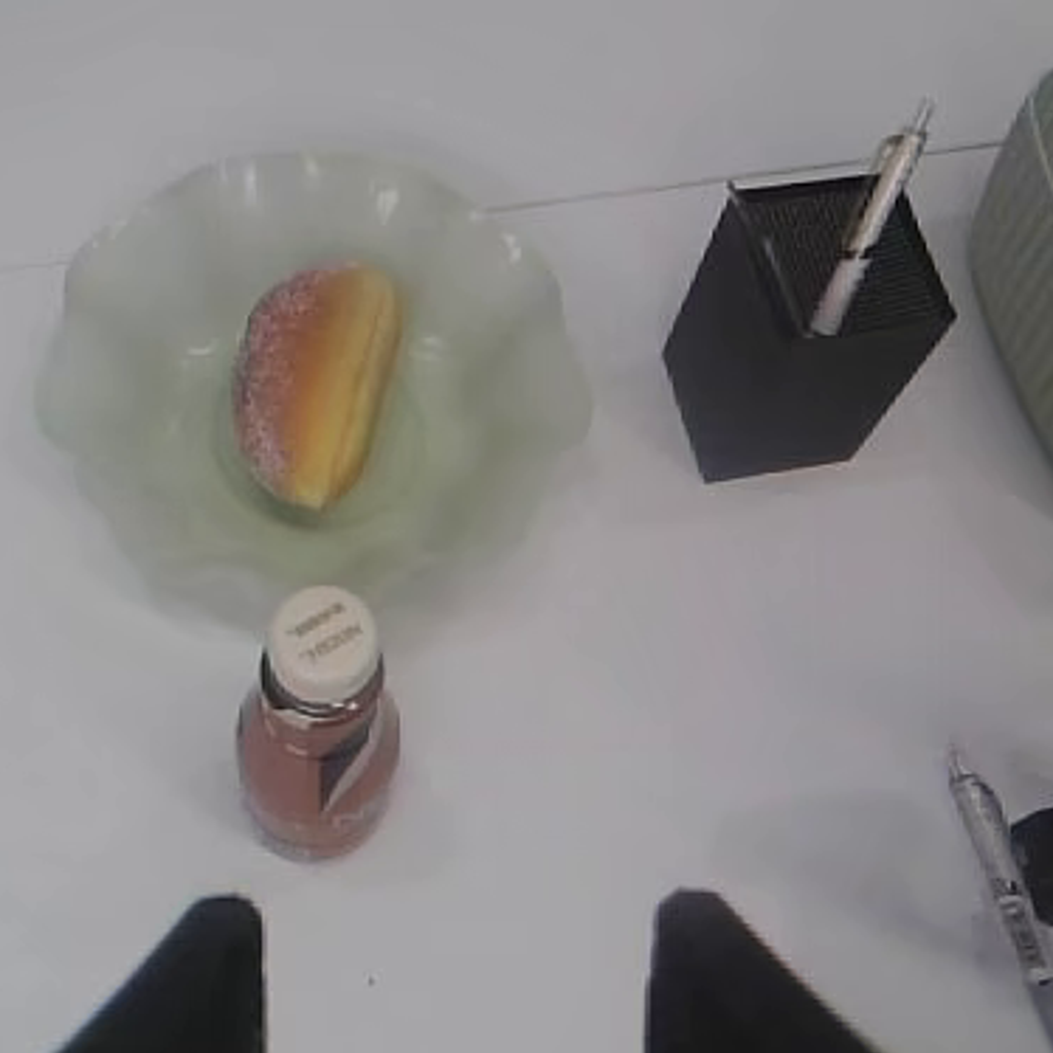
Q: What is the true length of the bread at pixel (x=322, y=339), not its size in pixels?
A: Approximately 103 mm.
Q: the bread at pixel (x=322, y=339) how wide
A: Approximately 60 mm.
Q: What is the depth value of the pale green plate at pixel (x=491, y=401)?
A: About 598 mm from the camera.
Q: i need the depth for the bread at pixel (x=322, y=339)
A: That's 553 mm.
